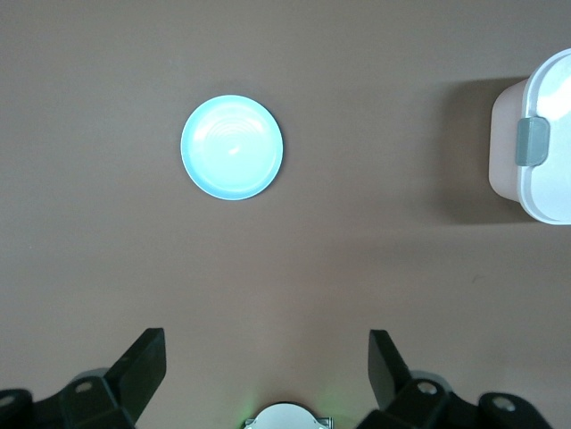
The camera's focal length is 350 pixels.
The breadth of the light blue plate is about 18.2 cm.
